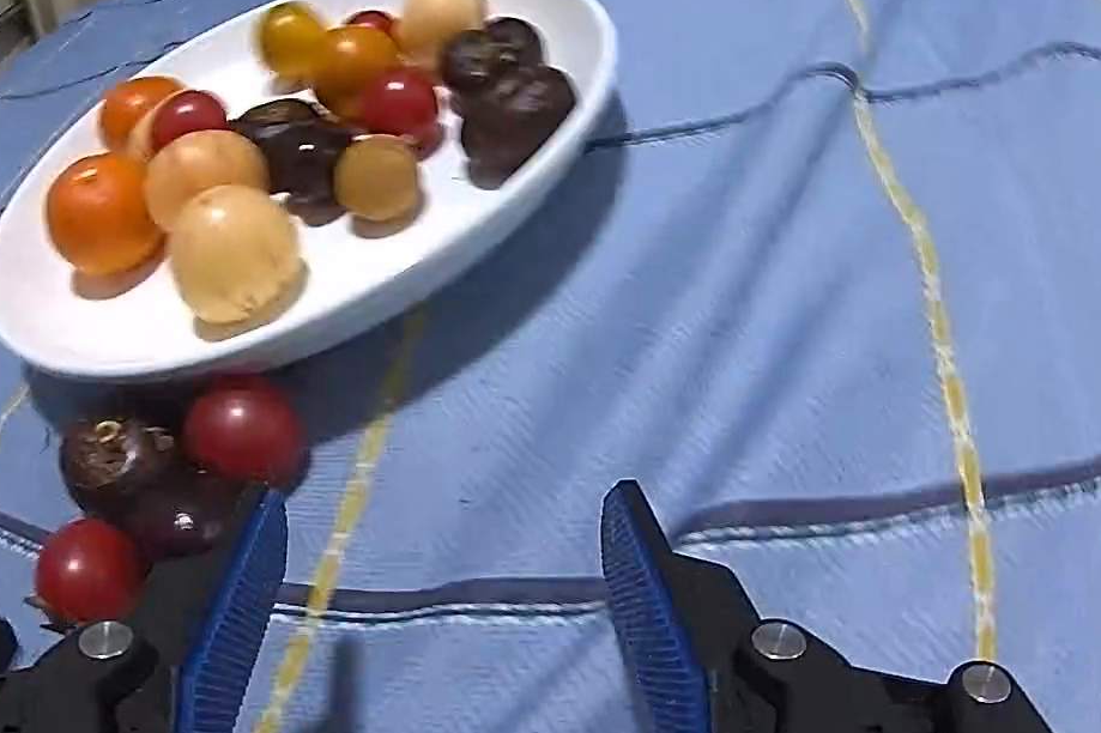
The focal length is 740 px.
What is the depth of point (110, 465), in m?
0.179
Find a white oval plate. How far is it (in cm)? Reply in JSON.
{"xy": [132, 335], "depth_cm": 23.4}
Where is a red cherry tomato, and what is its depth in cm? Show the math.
Pixel: (246, 434)
Endpoints: (237, 478), (253, 383)
Apparent size = √((253 − 237)² + (478 − 383)²) = 96 px
Real size ≈ 2.4 cm
Distance = focal length × real size ÷ apparent size = 740 × 2.4 ÷ 96 = 18.5 cm
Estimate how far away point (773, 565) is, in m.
0.129
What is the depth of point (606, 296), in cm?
19.7
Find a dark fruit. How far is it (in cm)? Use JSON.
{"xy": [113, 460], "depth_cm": 18.0}
